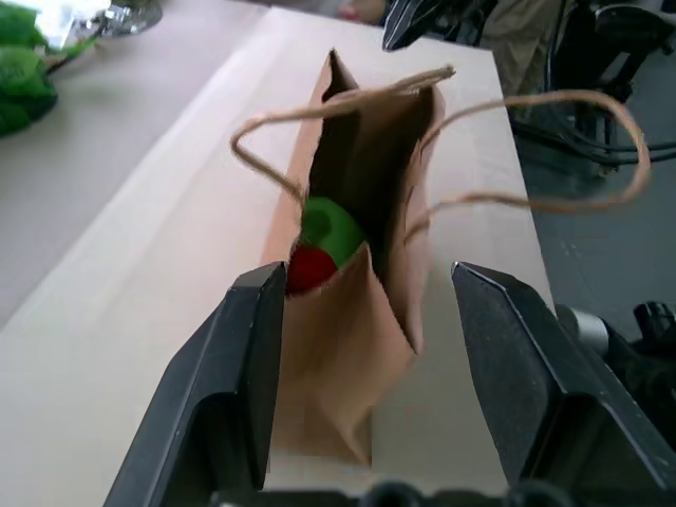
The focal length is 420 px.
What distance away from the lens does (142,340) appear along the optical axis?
246 millimetres

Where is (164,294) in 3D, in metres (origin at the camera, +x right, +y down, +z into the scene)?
(-0.111, 0.025, 0.268)

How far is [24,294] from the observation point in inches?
9.85

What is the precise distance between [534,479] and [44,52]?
0.486 metres

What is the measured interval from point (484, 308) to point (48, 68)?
1.533 ft

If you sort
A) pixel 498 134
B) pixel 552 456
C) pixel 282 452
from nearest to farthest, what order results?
pixel 552 456
pixel 282 452
pixel 498 134

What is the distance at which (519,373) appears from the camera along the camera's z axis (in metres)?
0.067

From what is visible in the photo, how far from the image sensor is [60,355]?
0.232m

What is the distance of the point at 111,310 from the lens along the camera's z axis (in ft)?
0.832

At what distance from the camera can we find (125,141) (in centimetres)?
34.7

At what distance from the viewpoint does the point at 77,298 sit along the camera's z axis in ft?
0.834

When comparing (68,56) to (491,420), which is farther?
(68,56)

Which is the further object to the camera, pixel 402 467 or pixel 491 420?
pixel 402 467

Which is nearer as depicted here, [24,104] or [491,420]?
[491,420]

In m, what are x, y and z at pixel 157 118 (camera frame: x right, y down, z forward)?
(-0.158, -0.123, 0.368)

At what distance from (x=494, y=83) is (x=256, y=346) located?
1.835 feet

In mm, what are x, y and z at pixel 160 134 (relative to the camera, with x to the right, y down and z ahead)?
(-151, -105, 356)

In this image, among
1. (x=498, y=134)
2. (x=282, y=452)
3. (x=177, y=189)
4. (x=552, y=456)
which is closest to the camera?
(x=552, y=456)

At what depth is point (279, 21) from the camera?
1.729 feet

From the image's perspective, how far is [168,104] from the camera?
38.2 cm

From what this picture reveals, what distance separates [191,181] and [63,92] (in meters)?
0.178

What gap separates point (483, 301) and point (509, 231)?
30.1cm

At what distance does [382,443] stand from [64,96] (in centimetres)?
40.4
